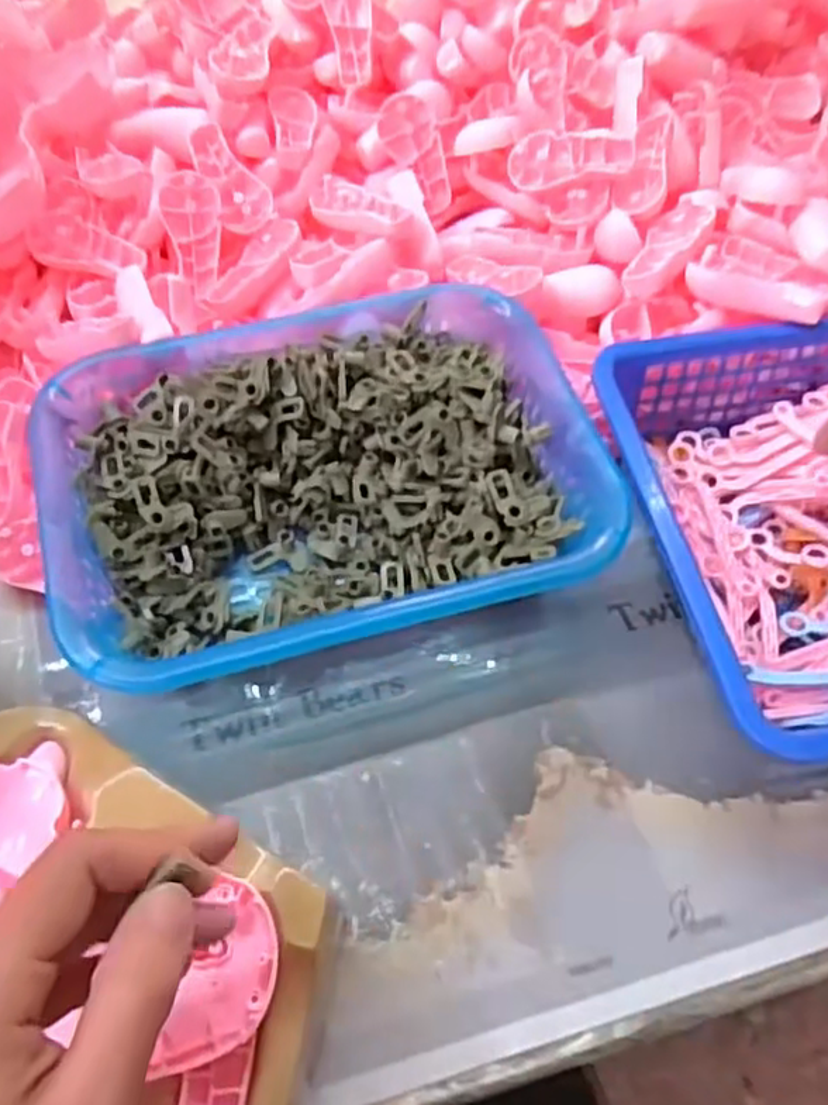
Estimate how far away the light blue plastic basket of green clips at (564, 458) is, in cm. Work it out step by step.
Opposite edges: (44, 598), (607, 447)
Actual span ≈ 28.6 cm
Span in the image = sqrt((607 - 44)^2 + (598 - 447)^2) = 583 px
Focal length ≈ 840 px
Depth = focal length * actual span / span in the image = 840 * 28.6 / 583 = 41.2 cm
